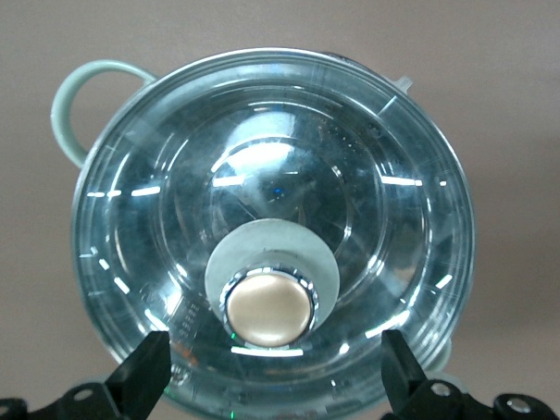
depth from camera for the tan knob

164 mm.

Which direction along the image's vertical axis must the gripper shift to point at the tan knob?

Up.

